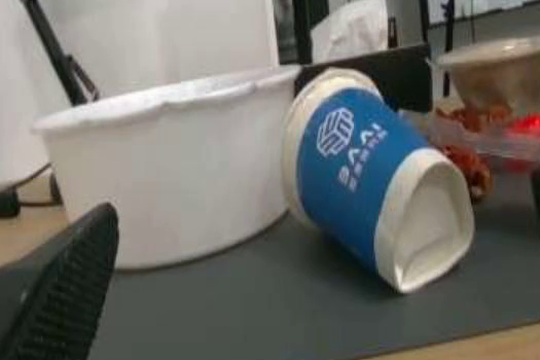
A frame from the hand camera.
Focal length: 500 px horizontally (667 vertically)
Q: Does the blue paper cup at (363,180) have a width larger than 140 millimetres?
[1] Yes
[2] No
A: 2
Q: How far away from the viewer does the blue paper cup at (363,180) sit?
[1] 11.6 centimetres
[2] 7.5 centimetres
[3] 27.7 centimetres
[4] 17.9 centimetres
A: 3
